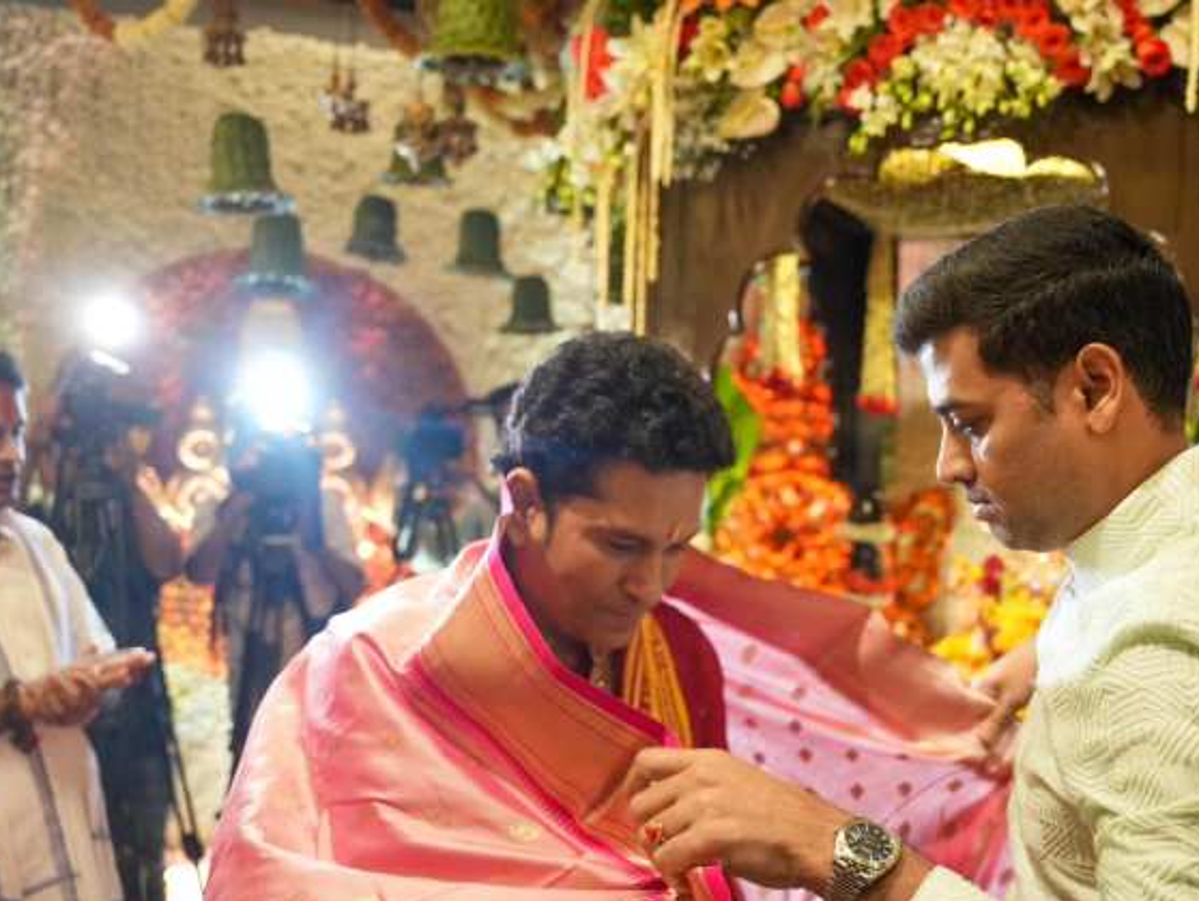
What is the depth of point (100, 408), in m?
2.953
